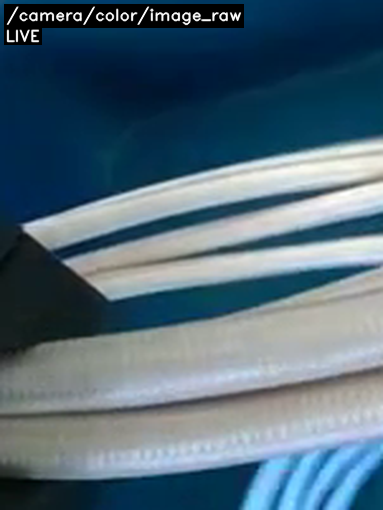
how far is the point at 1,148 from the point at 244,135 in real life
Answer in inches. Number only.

3.1

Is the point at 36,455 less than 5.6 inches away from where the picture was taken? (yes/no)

yes

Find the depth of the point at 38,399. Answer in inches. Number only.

3.2

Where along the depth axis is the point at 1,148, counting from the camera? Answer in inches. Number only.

9.5

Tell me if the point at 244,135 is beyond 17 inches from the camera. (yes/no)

no

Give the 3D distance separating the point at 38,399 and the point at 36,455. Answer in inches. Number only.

0.2

